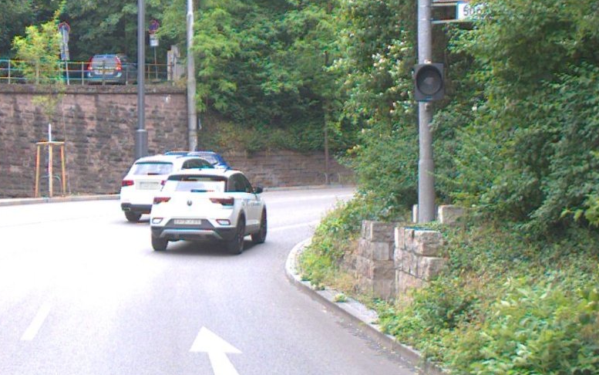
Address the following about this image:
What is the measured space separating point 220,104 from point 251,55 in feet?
12.3

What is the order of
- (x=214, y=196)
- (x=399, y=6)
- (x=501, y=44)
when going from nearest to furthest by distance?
(x=501, y=44)
(x=399, y=6)
(x=214, y=196)

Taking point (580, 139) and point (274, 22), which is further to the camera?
point (274, 22)

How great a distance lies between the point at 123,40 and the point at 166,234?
131 ft

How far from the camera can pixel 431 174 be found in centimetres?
1533

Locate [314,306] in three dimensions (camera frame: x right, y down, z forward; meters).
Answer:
(0.18, 1.44, 15.90)

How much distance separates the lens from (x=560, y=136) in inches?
456

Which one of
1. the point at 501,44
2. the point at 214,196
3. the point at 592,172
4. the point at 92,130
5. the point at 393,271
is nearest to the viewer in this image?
the point at 592,172

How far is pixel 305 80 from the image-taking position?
5798 centimetres

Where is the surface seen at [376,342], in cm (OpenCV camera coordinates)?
(76, 148, 1261)

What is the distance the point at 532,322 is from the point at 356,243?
31.3 feet

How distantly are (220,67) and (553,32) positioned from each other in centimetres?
4188

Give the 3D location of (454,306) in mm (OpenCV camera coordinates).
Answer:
(1408, 1042, 11678)

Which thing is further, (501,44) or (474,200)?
(474,200)

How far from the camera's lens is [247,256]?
2381 centimetres

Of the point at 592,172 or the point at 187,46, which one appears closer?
the point at 592,172

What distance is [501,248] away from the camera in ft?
41.2

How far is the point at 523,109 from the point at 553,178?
2.34 ft

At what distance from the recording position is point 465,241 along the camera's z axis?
13.7 metres

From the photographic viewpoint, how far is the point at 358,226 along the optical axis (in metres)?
18.7

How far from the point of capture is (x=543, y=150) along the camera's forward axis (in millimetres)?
11941

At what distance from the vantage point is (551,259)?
1168 centimetres

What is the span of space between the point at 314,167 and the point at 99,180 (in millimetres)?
11463
